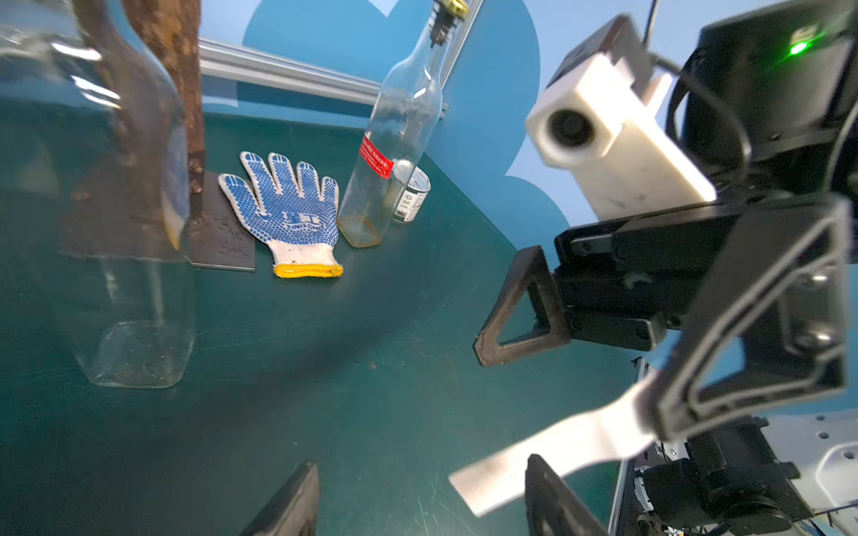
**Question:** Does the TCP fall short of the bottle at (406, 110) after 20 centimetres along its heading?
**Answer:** Yes.

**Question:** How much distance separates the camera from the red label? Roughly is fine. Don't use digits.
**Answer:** Thirty-two centimetres.

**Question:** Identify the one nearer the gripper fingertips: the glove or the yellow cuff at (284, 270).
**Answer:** The yellow cuff.

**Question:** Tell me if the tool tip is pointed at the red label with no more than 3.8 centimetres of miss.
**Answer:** No.

